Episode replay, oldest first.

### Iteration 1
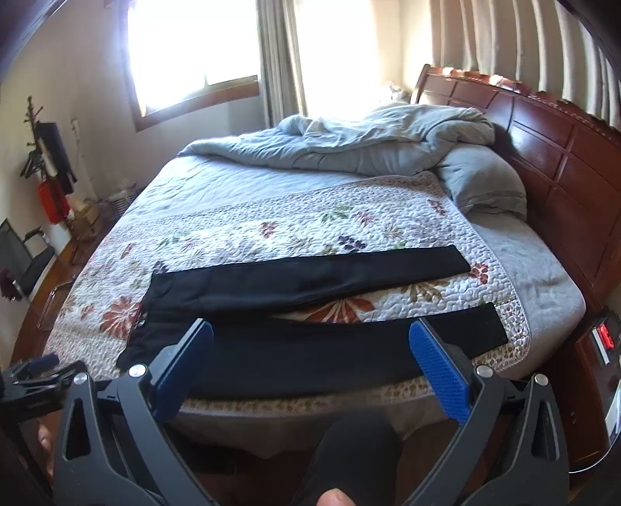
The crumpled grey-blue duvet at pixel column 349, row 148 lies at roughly 966 millimeters from the camera.
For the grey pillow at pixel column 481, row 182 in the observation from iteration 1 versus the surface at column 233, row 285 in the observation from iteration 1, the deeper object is the grey pillow at pixel column 481, row 182 in the observation from iteration 1.

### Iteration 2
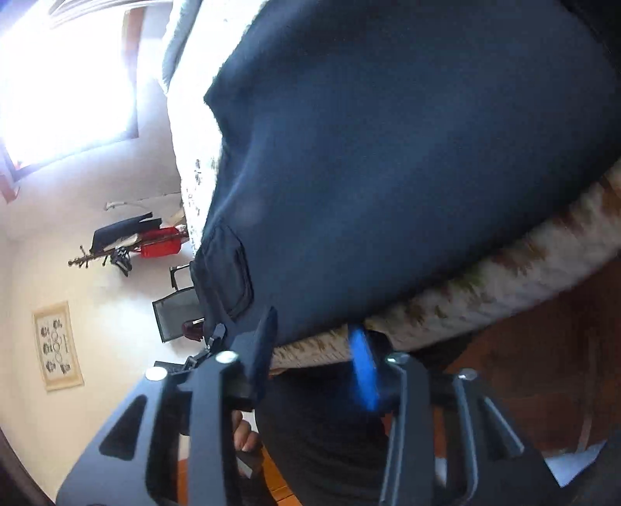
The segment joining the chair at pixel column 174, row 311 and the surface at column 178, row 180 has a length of 1537 millimeters.
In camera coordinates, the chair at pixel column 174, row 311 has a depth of 2028 millimeters.

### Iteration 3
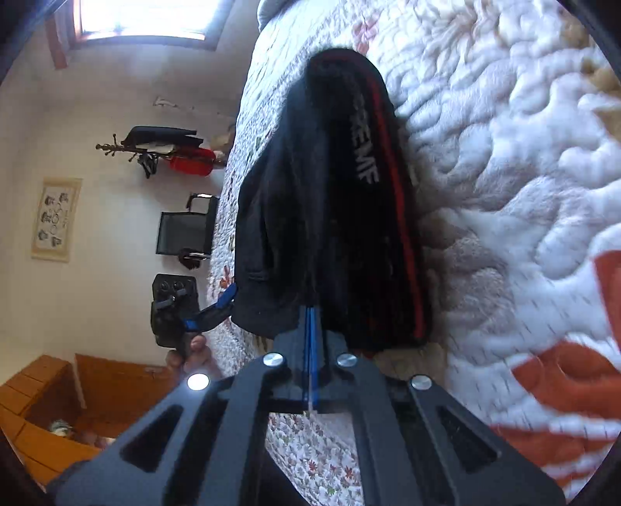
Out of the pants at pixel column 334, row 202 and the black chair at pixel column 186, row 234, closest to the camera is the pants.
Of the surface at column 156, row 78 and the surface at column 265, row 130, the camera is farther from the surface at column 156, row 78.
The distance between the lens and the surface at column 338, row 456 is 147 millimeters.
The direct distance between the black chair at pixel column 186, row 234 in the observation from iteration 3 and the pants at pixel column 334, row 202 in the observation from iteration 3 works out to 2380 millimeters.
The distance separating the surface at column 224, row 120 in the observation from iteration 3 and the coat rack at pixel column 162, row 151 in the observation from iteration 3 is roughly 909 millimeters.
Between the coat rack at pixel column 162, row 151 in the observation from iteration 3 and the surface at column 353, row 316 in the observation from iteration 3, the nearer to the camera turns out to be the surface at column 353, row 316 in the observation from iteration 3.
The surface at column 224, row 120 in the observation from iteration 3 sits 2298 millimeters from the camera.
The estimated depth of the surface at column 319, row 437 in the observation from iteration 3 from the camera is 177 millimeters.
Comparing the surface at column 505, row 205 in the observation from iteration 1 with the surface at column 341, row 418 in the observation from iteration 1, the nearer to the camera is the surface at column 341, row 418 in the observation from iteration 1.
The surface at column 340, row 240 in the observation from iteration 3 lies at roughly 109 millimeters from the camera.
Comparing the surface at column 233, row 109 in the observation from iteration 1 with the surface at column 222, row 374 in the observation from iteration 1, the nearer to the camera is the surface at column 222, row 374 in the observation from iteration 1.
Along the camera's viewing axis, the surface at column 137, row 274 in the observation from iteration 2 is 2005 millimeters out.
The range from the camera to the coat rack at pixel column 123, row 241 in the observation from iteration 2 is 1749 millimeters.
